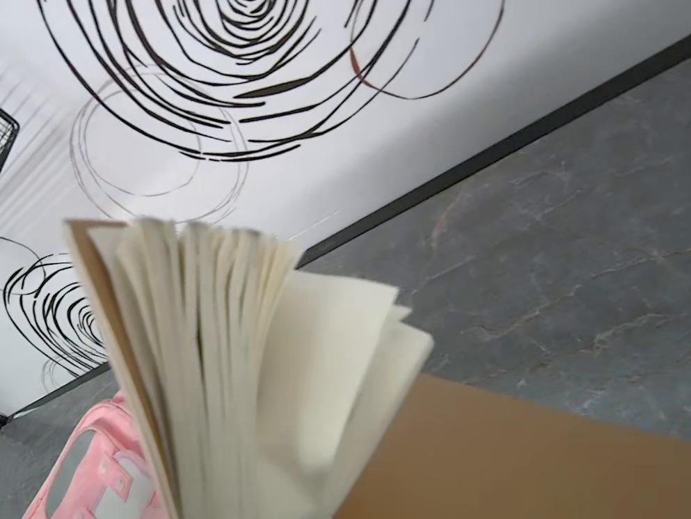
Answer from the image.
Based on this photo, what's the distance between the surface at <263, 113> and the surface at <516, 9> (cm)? 21.6 cm
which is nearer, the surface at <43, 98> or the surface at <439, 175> the surface at <43, 98>
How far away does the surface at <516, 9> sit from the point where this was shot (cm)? 43.4 cm
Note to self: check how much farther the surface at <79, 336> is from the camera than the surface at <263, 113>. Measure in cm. 21.9 cm
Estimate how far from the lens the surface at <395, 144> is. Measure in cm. 50.4 cm
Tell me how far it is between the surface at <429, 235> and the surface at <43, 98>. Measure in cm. 39.4 cm
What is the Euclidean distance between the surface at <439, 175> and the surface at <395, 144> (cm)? 5.9 cm
